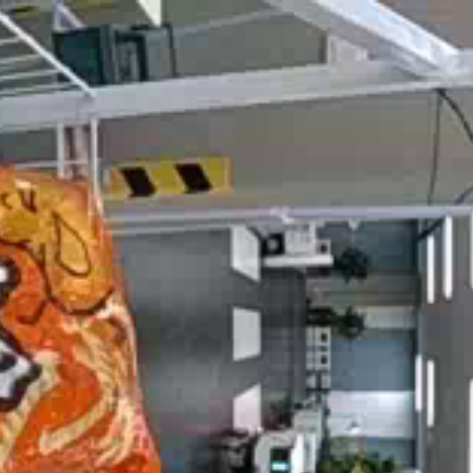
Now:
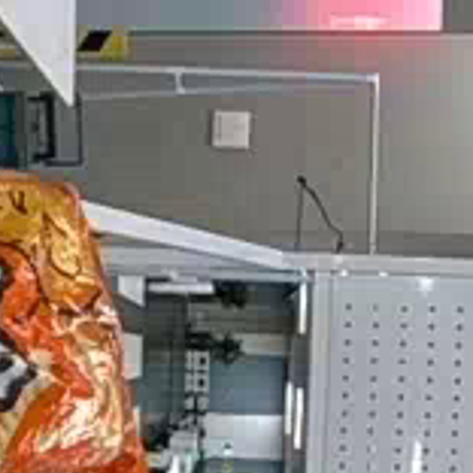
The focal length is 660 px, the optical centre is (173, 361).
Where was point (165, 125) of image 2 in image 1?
[270, 58]
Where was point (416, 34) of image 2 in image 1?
out of view
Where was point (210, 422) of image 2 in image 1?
[334, 401]
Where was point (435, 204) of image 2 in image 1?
out of view
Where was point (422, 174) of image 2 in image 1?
out of view
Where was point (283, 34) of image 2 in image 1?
out of view
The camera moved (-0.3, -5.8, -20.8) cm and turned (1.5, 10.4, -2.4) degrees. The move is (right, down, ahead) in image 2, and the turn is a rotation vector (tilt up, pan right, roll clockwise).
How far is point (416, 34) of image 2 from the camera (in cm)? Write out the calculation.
In image 1: out of view, so can't triangulate
Depth ≈ 215.9 cm
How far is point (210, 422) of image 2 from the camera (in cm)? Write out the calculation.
In image 1: (334, 401)
Lens distortion: small
Corrected for the turn = (334, 401) rotated by (-1.5, -10.4, 2.4) degrees = (209, 421)
Disparity in x = 209 − 210 = -1 px, too small to triangulate
Depth ≈ 1021.6 cm
